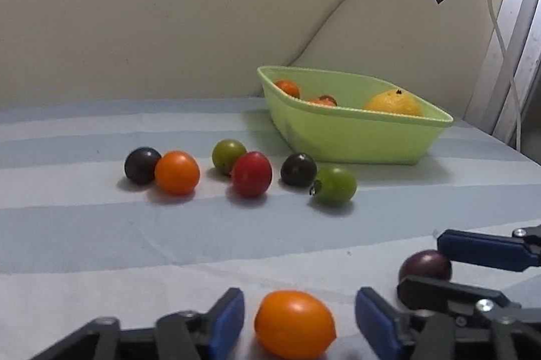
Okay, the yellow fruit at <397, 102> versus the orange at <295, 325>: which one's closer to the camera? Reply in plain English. From the camera's viewpoint, the closer of the yellow fruit at <397, 102> and the orange at <295, 325> is the orange.
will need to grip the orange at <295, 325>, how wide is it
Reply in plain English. The width across the orange at <295, 325> works out to 31 mm.
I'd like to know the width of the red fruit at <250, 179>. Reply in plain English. The breadth of the red fruit at <250, 179> is about 27 mm.
